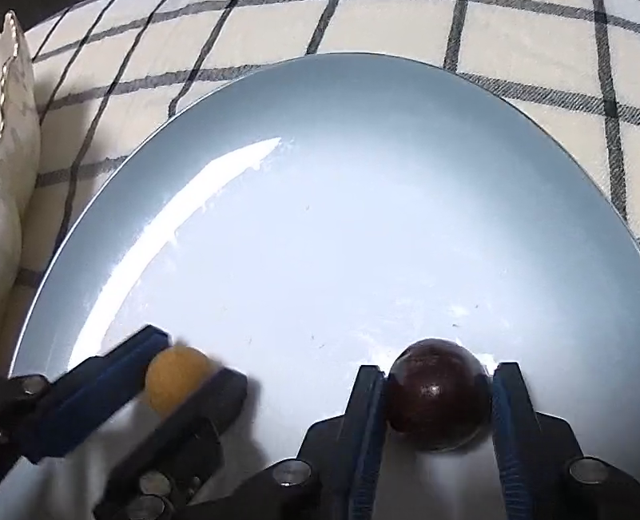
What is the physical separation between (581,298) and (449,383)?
0.044 meters

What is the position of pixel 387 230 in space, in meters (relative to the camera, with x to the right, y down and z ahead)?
(0.021, -0.009, 0.155)

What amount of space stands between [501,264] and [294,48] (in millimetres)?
140

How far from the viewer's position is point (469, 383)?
109 millimetres

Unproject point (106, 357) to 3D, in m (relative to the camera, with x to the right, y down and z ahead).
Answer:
(-0.066, 0.029, 0.138)

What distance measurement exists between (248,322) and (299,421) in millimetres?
37

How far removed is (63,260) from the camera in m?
0.174

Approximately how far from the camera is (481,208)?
14.1 centimetres

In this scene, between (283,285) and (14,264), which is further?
(14,264)

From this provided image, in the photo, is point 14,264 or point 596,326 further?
point 14,264

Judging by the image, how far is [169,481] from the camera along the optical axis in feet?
0.344

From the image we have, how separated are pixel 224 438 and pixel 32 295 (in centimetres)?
12.9

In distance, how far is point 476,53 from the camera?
179mm

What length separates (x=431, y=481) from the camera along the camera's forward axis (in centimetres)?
12.3

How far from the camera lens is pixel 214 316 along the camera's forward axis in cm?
16.4

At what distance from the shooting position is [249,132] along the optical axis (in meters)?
0.178

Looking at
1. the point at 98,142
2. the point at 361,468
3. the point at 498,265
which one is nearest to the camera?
the point at 361,468

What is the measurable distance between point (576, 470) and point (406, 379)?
0.160 ft

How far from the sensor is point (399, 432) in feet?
0.383

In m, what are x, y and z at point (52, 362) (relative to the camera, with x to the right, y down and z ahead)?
(-0.105, 0.038, 0.167)

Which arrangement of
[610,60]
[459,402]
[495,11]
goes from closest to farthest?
[459,402] < [610,60] < [495,11]

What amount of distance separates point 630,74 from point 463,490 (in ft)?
0.534

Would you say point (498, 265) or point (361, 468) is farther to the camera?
point (498, 265)
